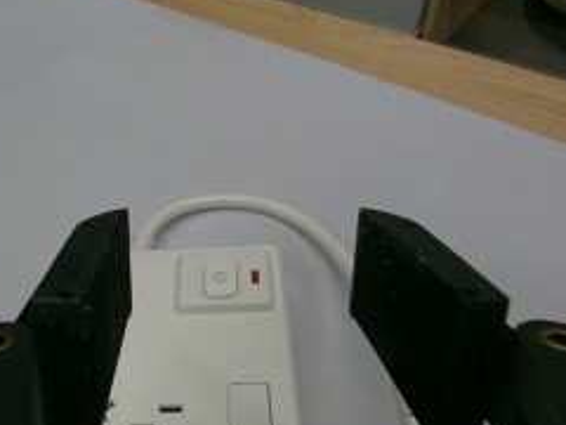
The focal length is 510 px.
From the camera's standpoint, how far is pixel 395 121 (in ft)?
1.04

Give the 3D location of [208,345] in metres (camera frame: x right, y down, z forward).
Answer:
(-0.027, 0.048, 0.183)

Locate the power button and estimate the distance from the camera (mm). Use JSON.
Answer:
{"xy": [220, 279], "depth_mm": 201}

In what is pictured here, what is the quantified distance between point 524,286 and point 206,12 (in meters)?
0.35

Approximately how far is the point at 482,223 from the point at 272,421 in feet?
0.49

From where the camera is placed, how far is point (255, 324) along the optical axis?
19.0 centimetres

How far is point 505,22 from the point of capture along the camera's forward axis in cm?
165.7

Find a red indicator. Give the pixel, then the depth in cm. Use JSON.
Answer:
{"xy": [255, 277], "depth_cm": 20.3}

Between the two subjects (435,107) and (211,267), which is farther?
(435,107)

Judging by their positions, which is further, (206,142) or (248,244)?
(206,142)

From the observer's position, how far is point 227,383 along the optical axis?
174mm

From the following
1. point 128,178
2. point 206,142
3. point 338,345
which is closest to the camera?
point 338,345

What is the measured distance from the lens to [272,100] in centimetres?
33.2

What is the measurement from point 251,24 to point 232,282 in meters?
0.30

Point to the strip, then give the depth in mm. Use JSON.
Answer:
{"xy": [206, 402], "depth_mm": 169}

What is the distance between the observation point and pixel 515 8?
5.634 feet

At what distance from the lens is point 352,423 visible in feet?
0.63

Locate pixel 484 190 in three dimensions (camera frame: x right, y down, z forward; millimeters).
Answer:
(100, -11, 278)

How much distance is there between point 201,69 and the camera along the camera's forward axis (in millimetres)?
358

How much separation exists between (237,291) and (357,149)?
0.13m
